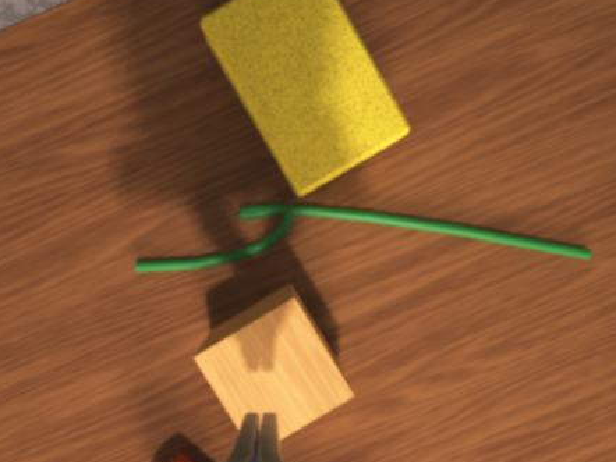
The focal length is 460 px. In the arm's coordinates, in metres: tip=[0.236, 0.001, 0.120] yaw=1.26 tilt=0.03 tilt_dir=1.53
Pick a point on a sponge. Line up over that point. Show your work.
Sponge: pixel (304, 75)
Going straight down, the gripper lands at: (264, 392)
Gap right in the picture ≈ 0.020 m
Gap up in the picture ≈ 0.137 m
Picture right, in the arm's axes = (cos(yaw), sin(yaw)) = (cos(1.26), sin(1.26)) = (0.306, 0.952)
Picture up, in the arm's axes = (-sin(yaw), cos(yaw)) = (-0.952, 0.306)
Move = gap right · picture right + gap up · picture up = 0.020 · (0.306, 0.952) + 0.137 · (-0.952, 0.306) = (-0.124, 0.061) m
Target = tip + move = (0.236, 0.001) + (-0.124, 0.061) = (0.112, 0.062) m
Length of the move = √((-0.124)² + 0.061²) = 0.138 m
Lined up to begin with (within 0.02 m)? 0.138 ≥ 0.02, so no
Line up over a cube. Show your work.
Cube: pixel (273, 363)
Going straight down, the gripper lands at: (264, 392)
Gap right in the picture ≈ 0.005 m
Gap up in the picture ≈ 0.012 m
Picture right, in the arm's axes = (cos(yaw), sin(yaw)) = (cos(1.26), sin(1.26)) = (0.306, 0.952)
Picture up, in the arm's axes = (-sin(yaw), cos(yaw)) = (-0.952, 0.306)
Move = gap right · picture right + gap up · picture up = 0.005 · (0.306, 0.952) + 0.012 · (-0.952, 0.306) = (-0.010, 0.008) m
Target = tip + move = (0.236, 0.001) + (-0.010, 0.008) = (0.226, 0.009) m
Length of the move = √((-0.010)² + 0.008²) = 0.013 m
Lined up to begin with (within 0.02 m)? 0.013 < 0.02, so yes
